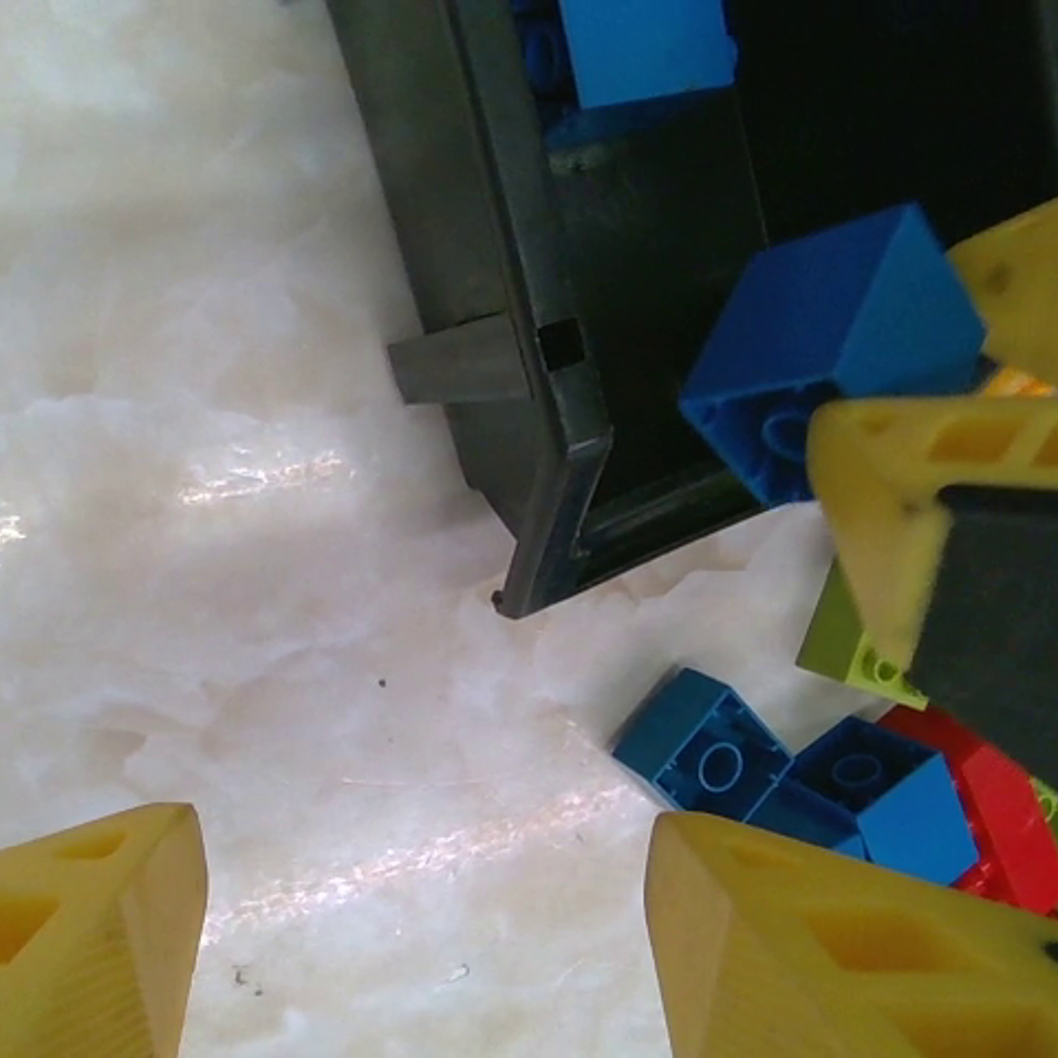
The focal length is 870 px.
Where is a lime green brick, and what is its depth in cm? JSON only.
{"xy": [838, 651], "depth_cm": 24.3}
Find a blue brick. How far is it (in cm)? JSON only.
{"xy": [854, 309], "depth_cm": 13.6}
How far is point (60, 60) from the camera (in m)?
0.174
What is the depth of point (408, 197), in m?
0.183
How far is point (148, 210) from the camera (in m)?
0.183
